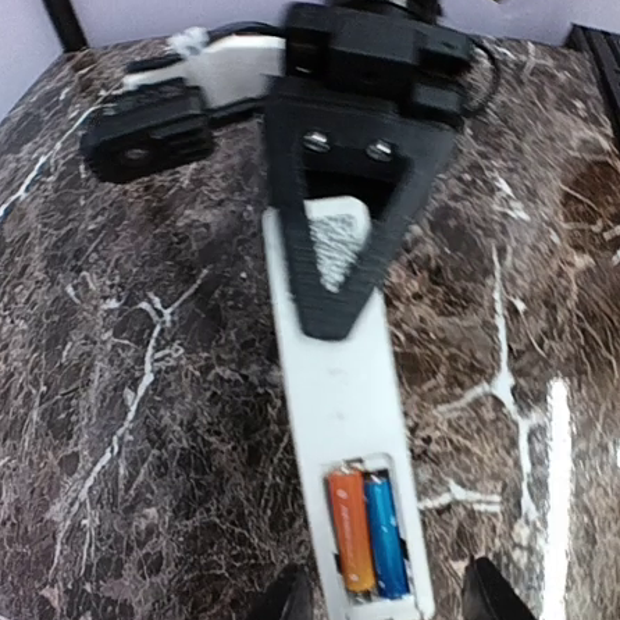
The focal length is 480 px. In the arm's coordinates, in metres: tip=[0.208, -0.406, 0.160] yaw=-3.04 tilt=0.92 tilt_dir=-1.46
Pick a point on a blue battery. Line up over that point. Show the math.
Blue battery: pixel (378, 490)
Where the gripper would land: (392, 577)
Gap right in the image ≈ -0.003 m
Gap up in the image ≈ 0.027 m
Image right, in the arm's axes = (cos(yaw), sin(yaw)) = (cos(-3.04), sin(-3.04)) = (-0.995, -0.101)
Image up, in the arm's axes = (-sin(yaw), cos(yaw)) = (0.101, -0.995)
Move = gap right × image right + gap up × image up = -0.003 × (-0.995, -0.101) + 0.027 × (0.101, -0.995) = (0.006, -0.027) m
Target = tip + move = (0.208, -0.406) + (0.006, -0.027) = (0.214, -0.433) m
Length of the move = √(0.006² + (-0.027)²) = 0.028 m
Lined up before the move (within 0.02 m)? 0.028 ≥ 0.02, so no
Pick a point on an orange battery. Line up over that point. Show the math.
Orange battery: pixel (348, 485)
Where the gripper would land: (392, 577)
Gap right in the image ≈ -0.013 m
Gap up in the image ≈ 0.028 m
Image right, in the arm's axes = (cos(yaw), sin(yaw)) = (cos(-3.04), sin(-3.04)) = (-0.995, -0.101)
Image up, in the arm's axes = (-sin(yaw), cos(yaw)) = (0.101, -0.995)
Move = gap right × image right + gap up × image up = -0.013 × (-0.995, -0.101) + 0.028 × (0.101, -0.995) = (0.016, -0.027) m
Target = tip + move = (0.208, -0.406) + (0.016, -0.027) = (0.224, -0.433) m
Length of the move = √(0.016² + (-0.027)²) = 0.031 m
Lined up before the move (within 0.02 m)? 0.031 ≥ 0.02, so no
